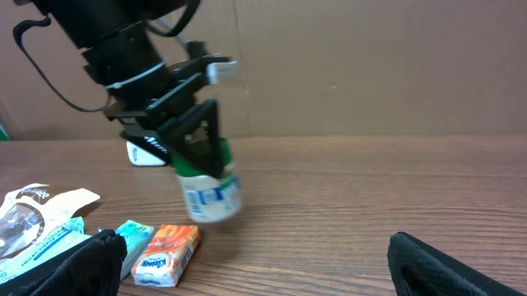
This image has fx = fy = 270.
To bring the jaws onto the packet located at [160, 265] vertically in the wrist view, the gripper should travel 16.7 centimeters down.
The left/right gap between the gripper fingers and the green-lidded container located at [211, 193] measures 5.3 centimeters left.
Only counting the approach direction, the packet located at [160, 265] is forward of the fingertip plane by 13.7 centimeters.
The horizontal offset in the image from the tool tip to the packet located at [160, 265] is 11.1 centimeters left.
In the pointing direction, the distance still to close between the jaws and the green-lidded container located at [211, 193] is 16.2 centimeters.
